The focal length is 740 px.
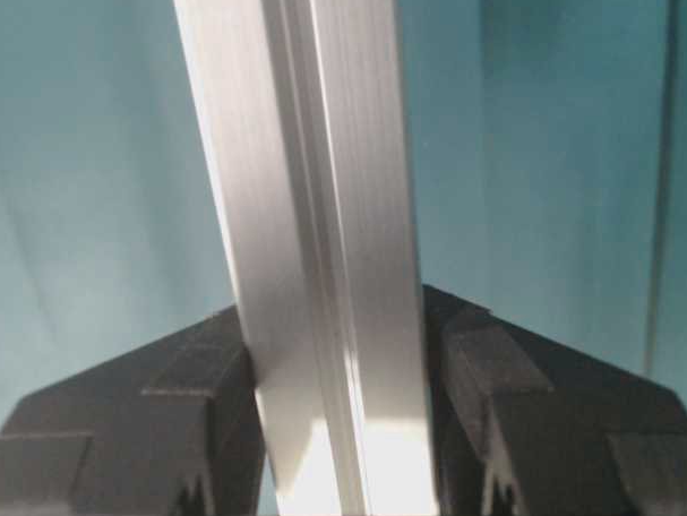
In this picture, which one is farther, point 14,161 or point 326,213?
point 14,161

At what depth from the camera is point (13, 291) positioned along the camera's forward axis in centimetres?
38.3

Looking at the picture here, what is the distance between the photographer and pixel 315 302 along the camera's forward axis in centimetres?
11.4

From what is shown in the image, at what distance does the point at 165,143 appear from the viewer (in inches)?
13.99

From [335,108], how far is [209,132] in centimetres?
1.8

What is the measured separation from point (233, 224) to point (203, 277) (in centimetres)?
28.4

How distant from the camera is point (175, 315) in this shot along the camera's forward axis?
0.395 metres

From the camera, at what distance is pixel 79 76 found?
34.2 cm

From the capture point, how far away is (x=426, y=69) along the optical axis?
337 millimetres

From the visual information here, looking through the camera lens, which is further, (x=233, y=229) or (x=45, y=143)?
(x=45, y=143)

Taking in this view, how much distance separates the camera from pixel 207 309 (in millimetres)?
394

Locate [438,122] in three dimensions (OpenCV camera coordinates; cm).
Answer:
(4.5, -6.4, 34.7)

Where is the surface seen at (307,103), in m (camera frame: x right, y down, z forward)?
(-0.005, -0.022, 0.105)

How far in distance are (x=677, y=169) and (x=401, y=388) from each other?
276mm

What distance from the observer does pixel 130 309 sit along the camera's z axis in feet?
1.277

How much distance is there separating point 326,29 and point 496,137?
0.857 ft

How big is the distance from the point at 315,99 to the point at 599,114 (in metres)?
0.266

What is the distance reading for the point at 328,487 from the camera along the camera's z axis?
5.01 inches

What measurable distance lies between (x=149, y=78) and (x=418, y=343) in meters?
0.266

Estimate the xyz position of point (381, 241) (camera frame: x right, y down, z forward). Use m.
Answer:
(0.006, -0.002, 0.111)
